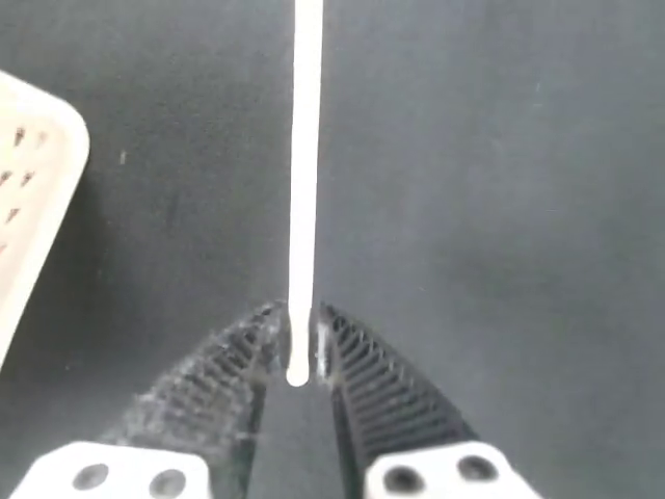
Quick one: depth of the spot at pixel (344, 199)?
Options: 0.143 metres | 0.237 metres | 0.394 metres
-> 0.237 metres
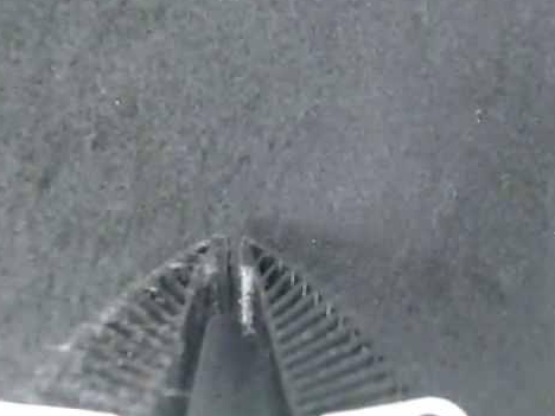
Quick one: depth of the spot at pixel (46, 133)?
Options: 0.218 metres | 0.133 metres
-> 0.133 metres
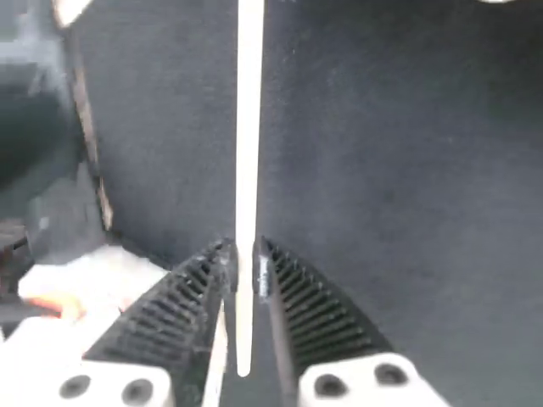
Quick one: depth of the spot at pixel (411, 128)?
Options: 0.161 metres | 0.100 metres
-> 0.161 metres
